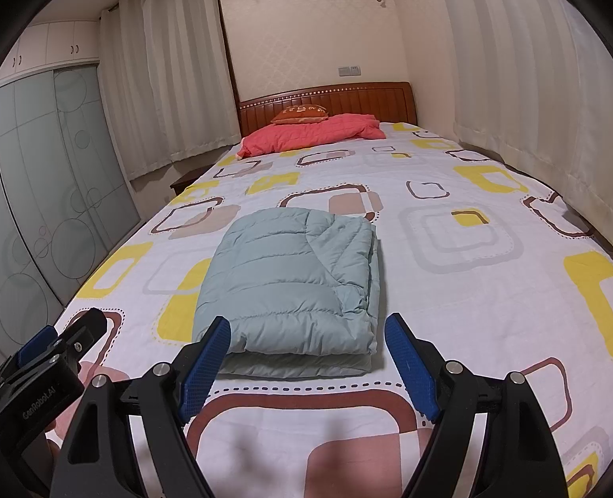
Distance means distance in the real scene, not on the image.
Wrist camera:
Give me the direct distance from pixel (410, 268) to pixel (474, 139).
about 91cm
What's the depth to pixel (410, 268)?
about 36cm
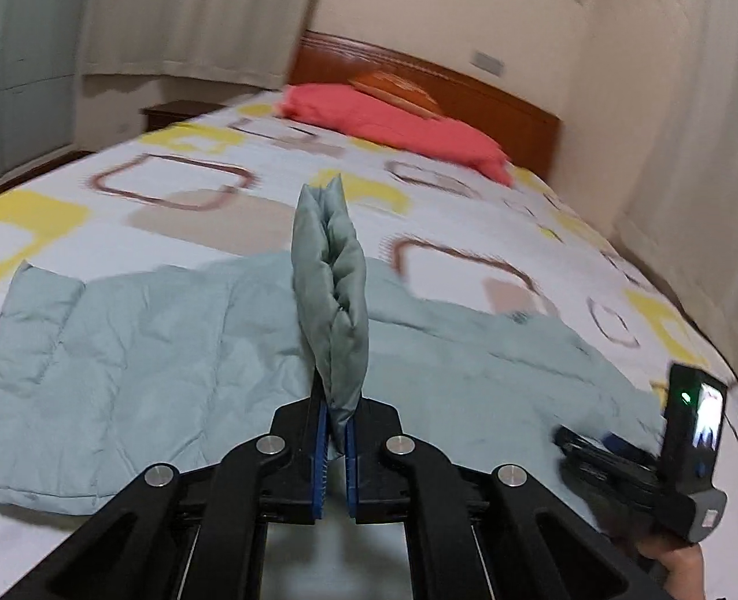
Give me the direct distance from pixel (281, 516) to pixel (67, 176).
about 59cm
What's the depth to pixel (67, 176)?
about 38cm
